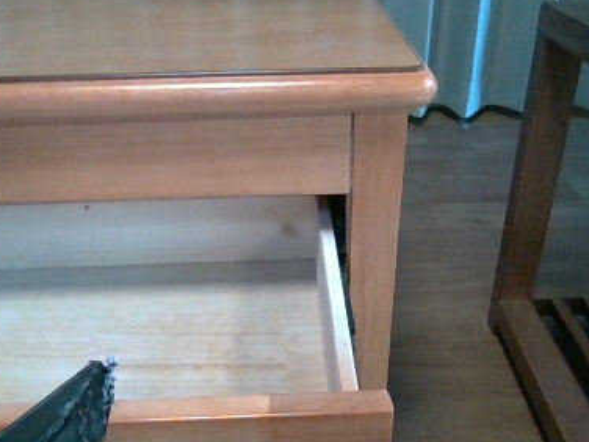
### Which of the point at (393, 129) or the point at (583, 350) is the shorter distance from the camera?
The point at (393, 129) is nearer the lens.

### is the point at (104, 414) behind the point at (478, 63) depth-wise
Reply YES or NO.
NO.

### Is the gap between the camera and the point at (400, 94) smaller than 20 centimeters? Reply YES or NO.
NO.

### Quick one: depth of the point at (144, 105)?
About 40 centimeters.

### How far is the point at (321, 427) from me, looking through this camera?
Maybe 28 centimeters.

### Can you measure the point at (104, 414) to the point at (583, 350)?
82 centimeters

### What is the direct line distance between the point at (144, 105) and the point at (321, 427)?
23 centimeters or so.

